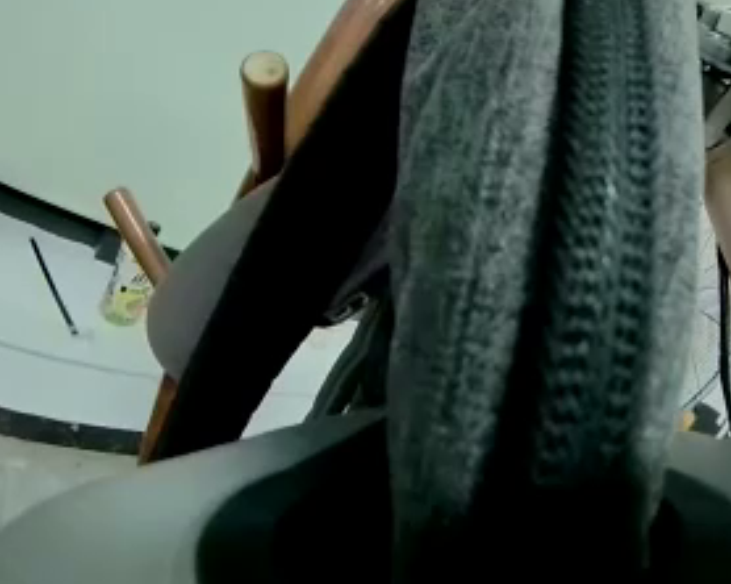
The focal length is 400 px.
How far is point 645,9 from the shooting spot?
5.3 centimetres

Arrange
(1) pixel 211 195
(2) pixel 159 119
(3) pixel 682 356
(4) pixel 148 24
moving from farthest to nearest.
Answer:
(1) pixel 211 195
(2) pixel 159 119
(4) pixel 148 24
(3) pixel 682 356

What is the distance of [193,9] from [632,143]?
92.1cm

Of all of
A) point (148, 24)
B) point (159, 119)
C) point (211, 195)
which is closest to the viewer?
point (148, 24)

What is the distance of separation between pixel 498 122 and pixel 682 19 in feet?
0.154

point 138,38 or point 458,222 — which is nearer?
point 458,222

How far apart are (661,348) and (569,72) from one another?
55 mm

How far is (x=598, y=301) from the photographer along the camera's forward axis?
5.8 centimetres

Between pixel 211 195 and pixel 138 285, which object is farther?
pixel 211 195

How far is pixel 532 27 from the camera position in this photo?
2.44 inches

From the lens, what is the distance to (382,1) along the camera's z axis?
6.90 inches

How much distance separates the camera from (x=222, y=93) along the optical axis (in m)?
0.810

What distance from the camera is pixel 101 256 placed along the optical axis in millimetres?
870

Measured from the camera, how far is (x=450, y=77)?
70 mm

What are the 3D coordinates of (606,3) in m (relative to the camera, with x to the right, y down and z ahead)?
(0.047, -0.058, 0.057)

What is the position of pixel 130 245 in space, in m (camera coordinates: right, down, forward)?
(-0.139, -0.023, 0.226)

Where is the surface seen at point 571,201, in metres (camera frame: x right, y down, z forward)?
(0.035, -0.015, 0.061)

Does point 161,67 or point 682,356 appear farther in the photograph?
point 161,67

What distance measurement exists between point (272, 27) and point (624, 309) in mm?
950

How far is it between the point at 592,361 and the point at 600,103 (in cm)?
4.7

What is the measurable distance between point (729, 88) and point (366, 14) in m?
0.223

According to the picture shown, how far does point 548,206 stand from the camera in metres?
0.064

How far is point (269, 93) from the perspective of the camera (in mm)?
125
